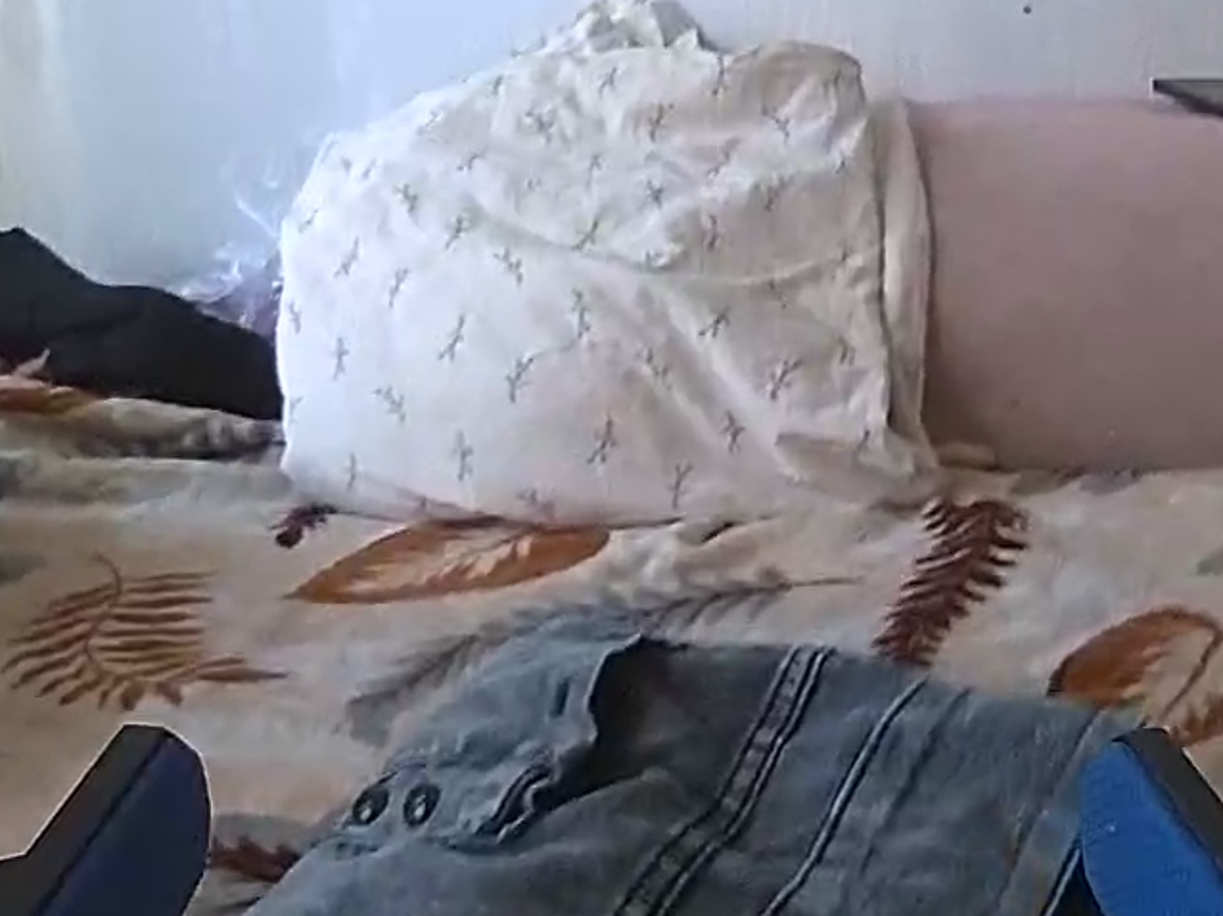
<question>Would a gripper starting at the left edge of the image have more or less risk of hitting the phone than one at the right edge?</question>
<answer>less</answer>
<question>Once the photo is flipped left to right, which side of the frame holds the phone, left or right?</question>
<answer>left</answer>
